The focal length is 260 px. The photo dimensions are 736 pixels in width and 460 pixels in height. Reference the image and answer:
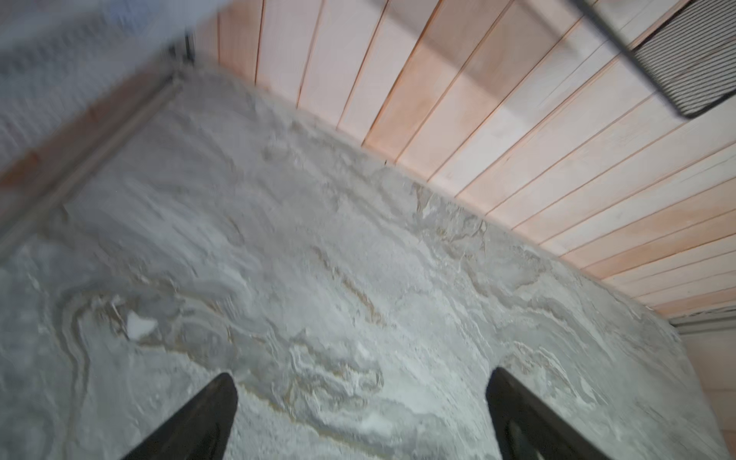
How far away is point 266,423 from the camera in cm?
22.0

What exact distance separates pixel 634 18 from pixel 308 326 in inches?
17.76

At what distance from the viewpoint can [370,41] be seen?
0.328m

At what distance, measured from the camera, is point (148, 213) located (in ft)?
0.817

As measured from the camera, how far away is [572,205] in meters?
0.460

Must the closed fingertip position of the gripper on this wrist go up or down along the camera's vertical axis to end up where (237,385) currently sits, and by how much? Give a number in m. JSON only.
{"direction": "down", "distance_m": 0.068}

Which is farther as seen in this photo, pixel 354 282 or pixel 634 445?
pixel 634 445

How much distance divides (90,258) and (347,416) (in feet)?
0.859

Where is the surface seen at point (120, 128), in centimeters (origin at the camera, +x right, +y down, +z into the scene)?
(-25.5, -10.9, 27.4)

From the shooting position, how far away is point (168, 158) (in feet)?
0.915

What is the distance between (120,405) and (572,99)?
1.827ft

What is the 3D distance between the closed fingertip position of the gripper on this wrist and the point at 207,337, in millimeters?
192

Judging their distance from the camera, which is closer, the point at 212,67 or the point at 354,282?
the point at 354,282

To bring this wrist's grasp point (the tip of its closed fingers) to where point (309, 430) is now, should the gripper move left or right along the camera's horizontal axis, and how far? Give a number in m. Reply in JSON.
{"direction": "left", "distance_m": 0.045}

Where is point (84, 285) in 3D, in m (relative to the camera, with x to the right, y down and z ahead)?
(-0.223, 0.036, 0.208)

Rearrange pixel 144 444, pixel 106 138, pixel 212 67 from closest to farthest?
pixel 144 444
pixel 106 138
pixel 212 67

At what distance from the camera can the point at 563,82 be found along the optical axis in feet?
1.065

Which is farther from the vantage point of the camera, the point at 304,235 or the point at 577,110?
the point at 577,110

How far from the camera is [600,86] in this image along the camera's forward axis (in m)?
0.321

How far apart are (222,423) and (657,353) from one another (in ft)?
2.706

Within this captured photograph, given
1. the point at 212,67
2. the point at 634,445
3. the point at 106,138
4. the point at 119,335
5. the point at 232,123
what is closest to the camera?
the point at 119,335

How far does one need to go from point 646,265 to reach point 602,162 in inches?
12.33

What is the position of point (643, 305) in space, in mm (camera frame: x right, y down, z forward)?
(705, 156, 639)

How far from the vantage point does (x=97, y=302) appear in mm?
207

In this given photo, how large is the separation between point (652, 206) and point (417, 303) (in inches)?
17.61

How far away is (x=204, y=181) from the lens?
285mm

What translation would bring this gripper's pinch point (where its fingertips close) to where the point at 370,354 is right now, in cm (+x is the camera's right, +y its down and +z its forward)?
(1.3, 6.8, 18.8)
